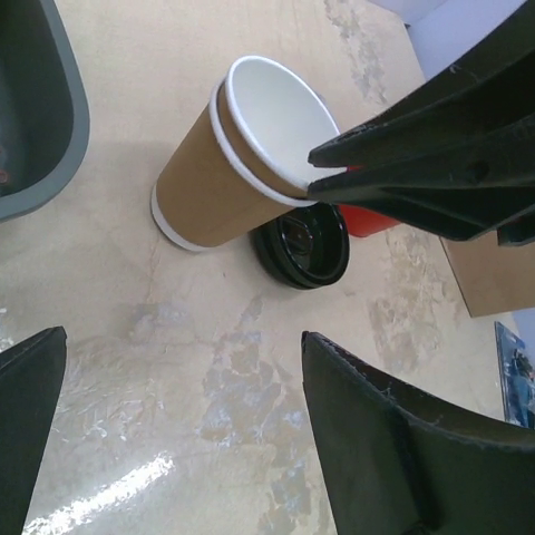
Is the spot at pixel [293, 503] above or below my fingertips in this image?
below

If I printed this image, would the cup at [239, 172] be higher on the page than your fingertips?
yes

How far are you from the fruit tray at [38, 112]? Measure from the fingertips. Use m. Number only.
0.16

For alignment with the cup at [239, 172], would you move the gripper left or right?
right

